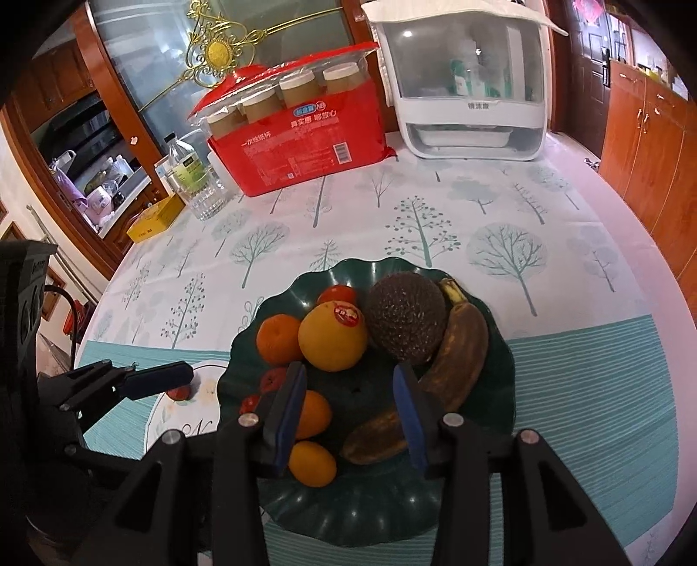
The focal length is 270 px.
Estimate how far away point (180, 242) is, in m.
0.458
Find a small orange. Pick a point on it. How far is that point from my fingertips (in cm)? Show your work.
Where the fingertips would meet: at (351, 372), depth: about 12.9 cm
Small orange: at (277, 337), depth: about 21.2 cm
Ahead = object depth - fingertip depth = 21.2 - 12.9 = 8.3 cm
Right of the fingertips: about -6.1 cm
Down from the fingertips: about -0.5 cm
Total distance = sqrt(ahead^2 + right^2 + down^2) = sqrt(8.3^2 + (-6.1)^2 + (-0.5)^2) = 10.3 cm
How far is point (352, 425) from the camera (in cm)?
18.5
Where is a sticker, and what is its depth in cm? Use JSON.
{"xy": [347, 315], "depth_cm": 19.1}
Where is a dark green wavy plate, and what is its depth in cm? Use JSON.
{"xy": [383, 502], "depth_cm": 13.7}
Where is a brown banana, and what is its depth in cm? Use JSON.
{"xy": [451, 378], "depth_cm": 15.9}
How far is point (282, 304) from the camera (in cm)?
25.4
